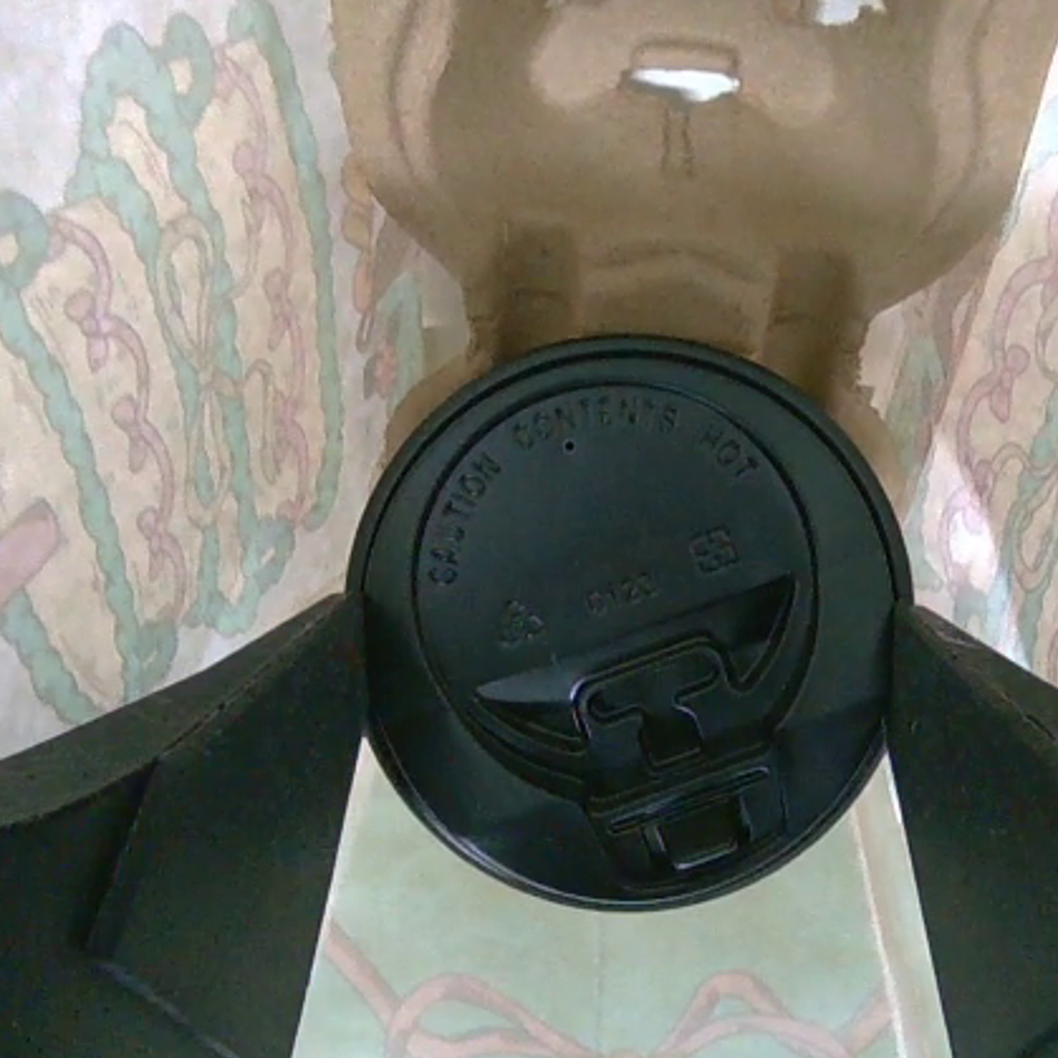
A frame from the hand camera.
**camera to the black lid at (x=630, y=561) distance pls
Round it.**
5 in

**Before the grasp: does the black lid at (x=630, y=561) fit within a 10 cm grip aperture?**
yep

